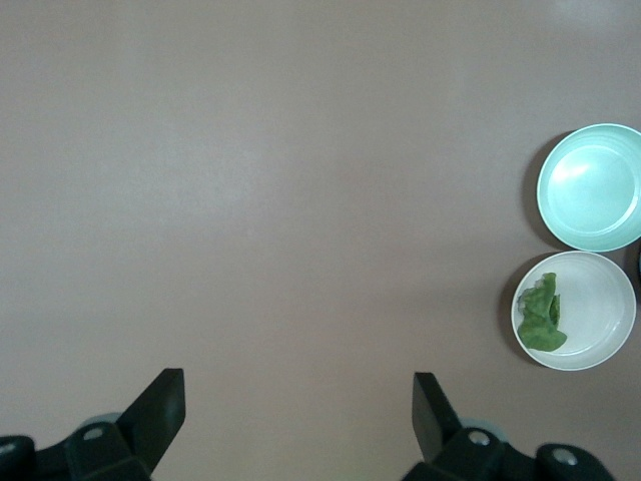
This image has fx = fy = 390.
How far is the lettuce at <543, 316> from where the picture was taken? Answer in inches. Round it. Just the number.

24

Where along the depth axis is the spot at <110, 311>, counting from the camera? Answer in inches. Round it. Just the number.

26

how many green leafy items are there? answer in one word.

one

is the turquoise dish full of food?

no, the turquoise dish is empty.

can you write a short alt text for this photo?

a robot gripper's view of a plain surface with a turquoise dish and a white dish holding a green leafy item.

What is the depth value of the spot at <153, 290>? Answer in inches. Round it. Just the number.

26

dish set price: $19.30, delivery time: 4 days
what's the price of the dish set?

the dish set costs $19.30.

